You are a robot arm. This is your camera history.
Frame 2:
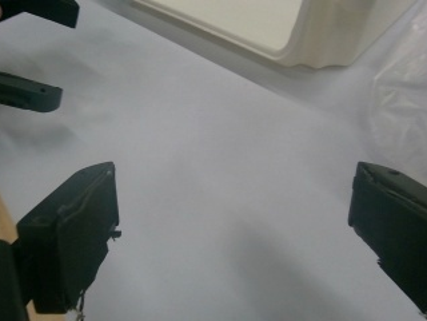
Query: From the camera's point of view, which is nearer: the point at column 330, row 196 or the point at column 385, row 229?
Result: The point at column 385, row 229.
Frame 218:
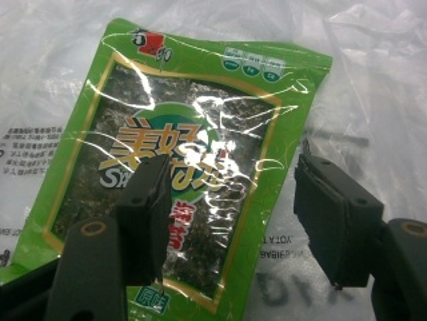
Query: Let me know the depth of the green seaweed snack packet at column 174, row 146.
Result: 13.2 centimetres.
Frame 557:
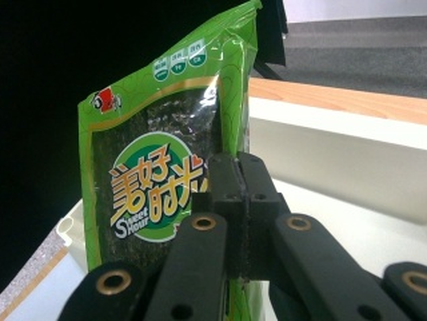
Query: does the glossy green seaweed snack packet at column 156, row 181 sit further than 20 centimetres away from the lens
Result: No.
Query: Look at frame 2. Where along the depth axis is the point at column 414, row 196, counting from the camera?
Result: 7.3 centimetres.
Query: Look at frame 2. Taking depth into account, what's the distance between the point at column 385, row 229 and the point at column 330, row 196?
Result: 8.7 centimetres.
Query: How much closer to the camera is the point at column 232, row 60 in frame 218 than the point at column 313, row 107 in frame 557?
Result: 24.0 centimetres.
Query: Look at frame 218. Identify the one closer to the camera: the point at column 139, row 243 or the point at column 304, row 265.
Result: The point at column 139, row 243.
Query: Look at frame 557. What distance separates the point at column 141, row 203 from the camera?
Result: 13.7 centimetres.
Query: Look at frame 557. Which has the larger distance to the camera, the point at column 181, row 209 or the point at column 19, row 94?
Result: The point at column 19, row 94.
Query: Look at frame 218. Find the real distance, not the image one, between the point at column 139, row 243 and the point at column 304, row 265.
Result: 8.9 centimetres.
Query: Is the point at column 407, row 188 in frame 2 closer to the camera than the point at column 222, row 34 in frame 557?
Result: Yes.
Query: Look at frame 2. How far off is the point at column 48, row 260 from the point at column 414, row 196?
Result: 8.9 centimetres.
